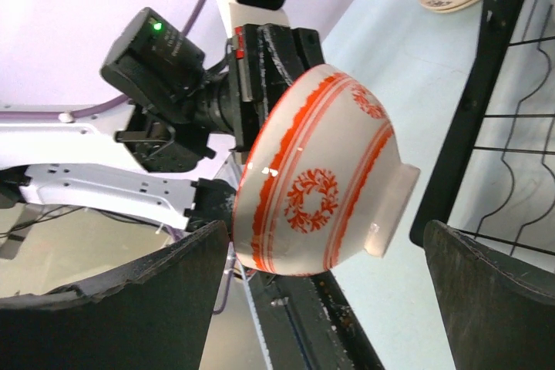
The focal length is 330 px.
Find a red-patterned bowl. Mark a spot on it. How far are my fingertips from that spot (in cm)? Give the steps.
Where the fingertips would meet: at (324, 225), depth ≈ 14.9 cm
Red-patterned bowl: at (327, 185), depth ≈ 14.1 cm
Forward = object depth - fingertip depth = 14.1 - 14.9 = -0.8 cm
Right of the fingertips ≈ 0.1 cm
Down from the fingertips ≈ -1.8 cm
Distance = √(forward² + right² + down²) = √((-0.8)² + 0.1² + (-1.8)²) = 2.0 cm
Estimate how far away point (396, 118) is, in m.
0.48
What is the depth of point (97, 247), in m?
1.42
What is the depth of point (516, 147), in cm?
32.0
